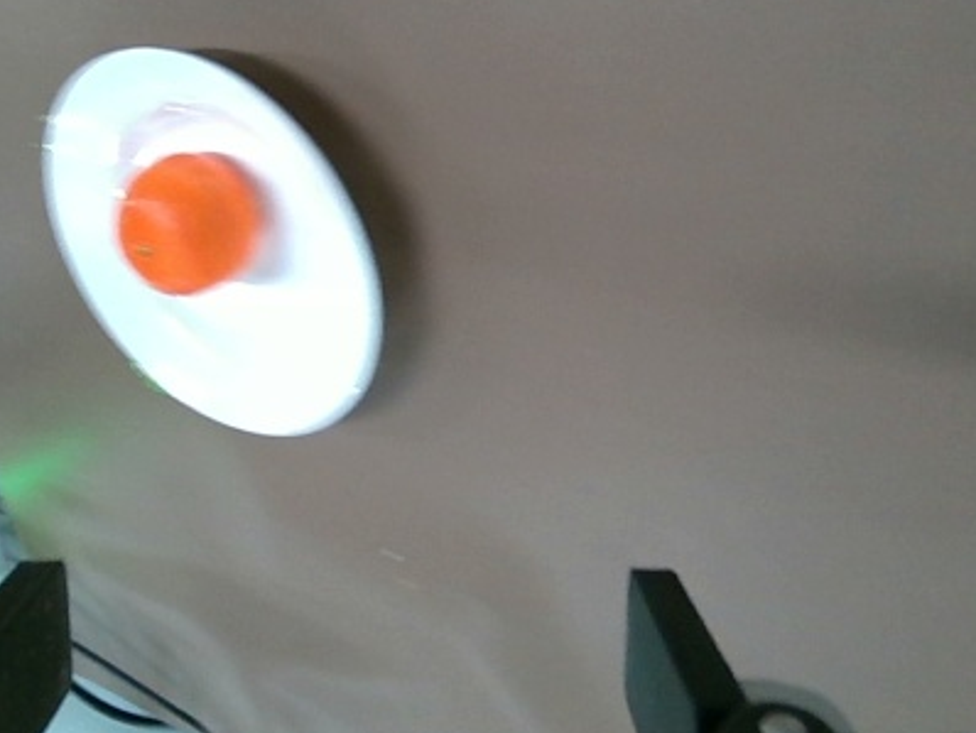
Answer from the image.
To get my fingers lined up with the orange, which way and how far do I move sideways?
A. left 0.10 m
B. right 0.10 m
A
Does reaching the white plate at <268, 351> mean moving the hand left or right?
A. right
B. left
B
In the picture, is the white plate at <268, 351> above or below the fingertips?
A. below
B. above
B
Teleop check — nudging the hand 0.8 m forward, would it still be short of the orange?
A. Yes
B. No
B
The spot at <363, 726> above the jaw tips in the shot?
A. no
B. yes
A
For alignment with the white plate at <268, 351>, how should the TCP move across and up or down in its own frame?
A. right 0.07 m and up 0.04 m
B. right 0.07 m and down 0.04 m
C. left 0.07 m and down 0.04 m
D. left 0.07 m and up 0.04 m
C
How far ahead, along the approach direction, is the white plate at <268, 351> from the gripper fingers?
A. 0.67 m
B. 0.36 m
B
